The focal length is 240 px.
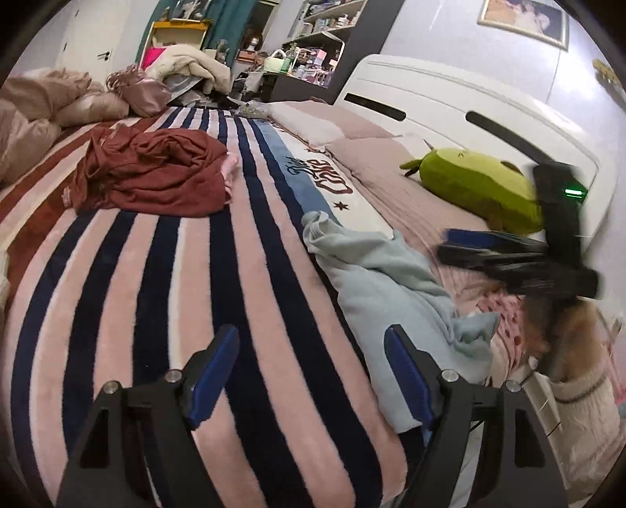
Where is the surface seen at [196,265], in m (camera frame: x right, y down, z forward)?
(-0.124, 0.002, 0.237)

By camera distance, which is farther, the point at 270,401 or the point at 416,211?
the point at 416,211

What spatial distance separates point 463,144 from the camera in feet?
2.191

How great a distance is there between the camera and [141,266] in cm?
20.4

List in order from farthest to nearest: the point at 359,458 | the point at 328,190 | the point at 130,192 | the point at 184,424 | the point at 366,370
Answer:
the point at 328,190
the point at 130,192
the point at 366,370
the point at 359,458
the point at 184,424

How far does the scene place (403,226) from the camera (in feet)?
1.481

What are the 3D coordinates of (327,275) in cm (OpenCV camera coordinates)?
(1.8, 1.3, 27.4)

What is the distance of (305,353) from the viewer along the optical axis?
0.204 metres

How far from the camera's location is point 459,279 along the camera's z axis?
0.340 m

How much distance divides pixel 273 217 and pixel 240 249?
4.11 inches

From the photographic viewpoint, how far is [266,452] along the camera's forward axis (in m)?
0.126

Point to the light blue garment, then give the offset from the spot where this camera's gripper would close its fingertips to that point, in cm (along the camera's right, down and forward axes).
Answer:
(391,297), offset (7.9, -0.2, 9.6)

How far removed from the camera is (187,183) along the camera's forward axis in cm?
29.5

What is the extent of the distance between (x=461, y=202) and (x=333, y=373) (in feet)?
1.632

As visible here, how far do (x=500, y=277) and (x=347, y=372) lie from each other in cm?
15.3

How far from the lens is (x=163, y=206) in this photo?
10.89 inches

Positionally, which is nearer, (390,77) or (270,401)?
(270,401)

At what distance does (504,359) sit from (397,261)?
0.922ft
